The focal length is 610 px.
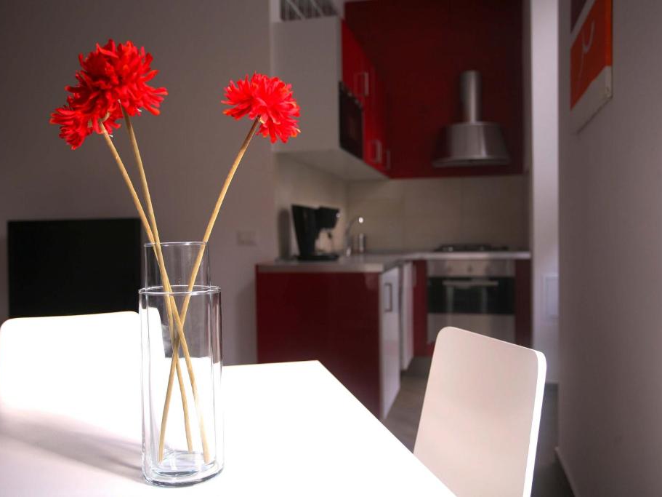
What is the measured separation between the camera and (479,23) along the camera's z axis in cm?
483

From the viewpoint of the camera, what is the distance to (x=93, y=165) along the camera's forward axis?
11.6 ft

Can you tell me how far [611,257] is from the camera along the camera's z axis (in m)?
1.67

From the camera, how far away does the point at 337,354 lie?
308 cm

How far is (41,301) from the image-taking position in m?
3.48

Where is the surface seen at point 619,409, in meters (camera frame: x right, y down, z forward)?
(0.74, 0.41, 1.58)

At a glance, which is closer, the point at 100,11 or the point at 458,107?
the point at 100,11

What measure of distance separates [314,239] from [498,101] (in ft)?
7.61

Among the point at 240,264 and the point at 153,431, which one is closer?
the point at 153,431

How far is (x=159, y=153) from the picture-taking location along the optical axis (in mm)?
3401

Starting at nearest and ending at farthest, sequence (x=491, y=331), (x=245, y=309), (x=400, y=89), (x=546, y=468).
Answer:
(x=546, y=468), (x=245, y=309), (x=491, y=331), (x=400, y=89)

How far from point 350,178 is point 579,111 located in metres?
3.06

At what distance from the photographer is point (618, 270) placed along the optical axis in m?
1.59

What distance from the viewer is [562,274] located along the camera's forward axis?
254cm

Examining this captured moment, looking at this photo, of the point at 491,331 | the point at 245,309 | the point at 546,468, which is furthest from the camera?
the point at 491,331

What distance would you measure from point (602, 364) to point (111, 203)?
2763 millimetres

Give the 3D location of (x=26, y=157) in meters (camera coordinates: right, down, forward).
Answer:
(-1.82, -0.54, 3.62)

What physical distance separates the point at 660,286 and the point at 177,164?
106 inches

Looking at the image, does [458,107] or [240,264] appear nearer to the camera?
[240,264]

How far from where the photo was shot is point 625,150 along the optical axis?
150 centimetres

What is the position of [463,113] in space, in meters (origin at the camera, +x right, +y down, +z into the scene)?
(1.03, -1.05, 4.76)

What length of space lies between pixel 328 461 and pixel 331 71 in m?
2.67

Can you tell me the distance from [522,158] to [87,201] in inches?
126
